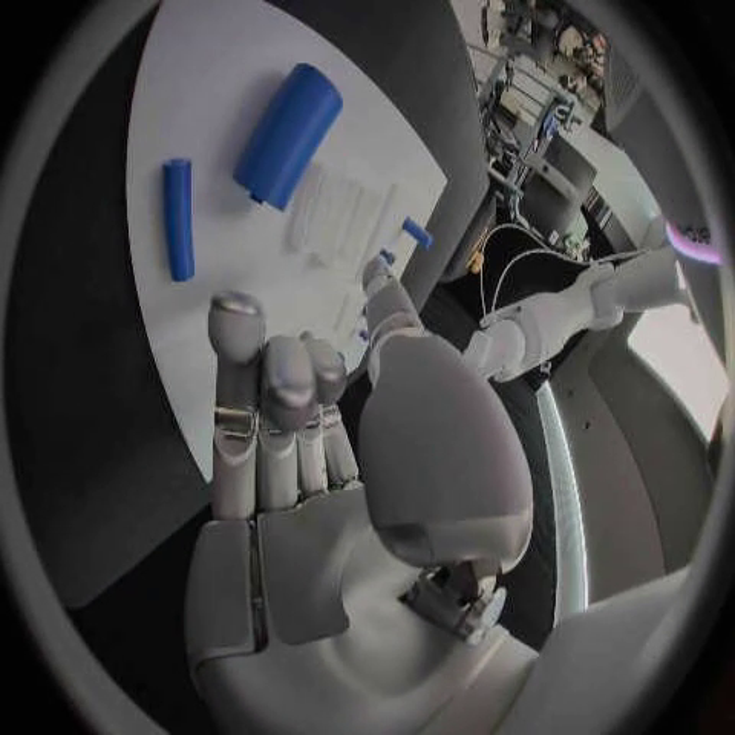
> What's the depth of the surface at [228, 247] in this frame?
0.112 m.
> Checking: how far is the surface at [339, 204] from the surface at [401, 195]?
My estimate is 0.103 m.
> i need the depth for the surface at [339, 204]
I'd say 0.159 m.
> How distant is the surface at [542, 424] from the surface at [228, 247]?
~3.336 m
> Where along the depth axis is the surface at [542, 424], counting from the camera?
Depth: 2.125 m.
